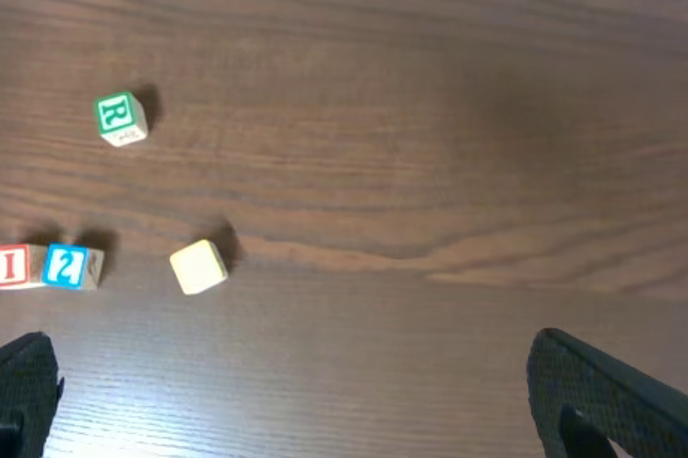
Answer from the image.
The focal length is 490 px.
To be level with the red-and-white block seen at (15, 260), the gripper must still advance 0.226 m.
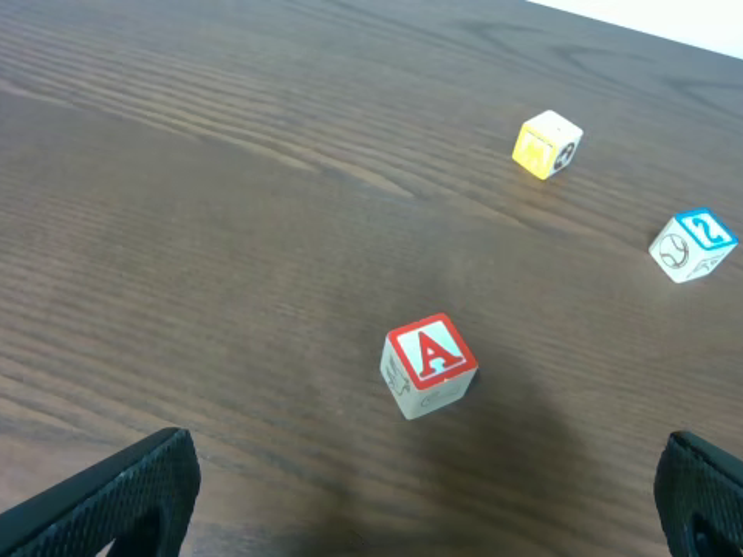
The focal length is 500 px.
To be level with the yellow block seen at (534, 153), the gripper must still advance 0.268 m.
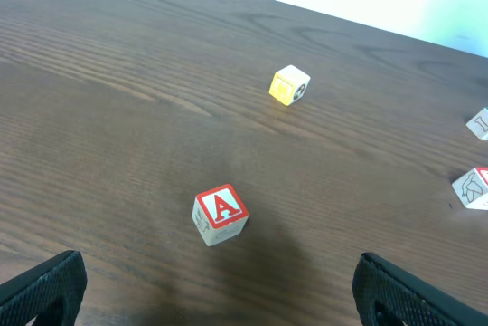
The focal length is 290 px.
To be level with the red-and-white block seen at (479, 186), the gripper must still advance 0.171 m.
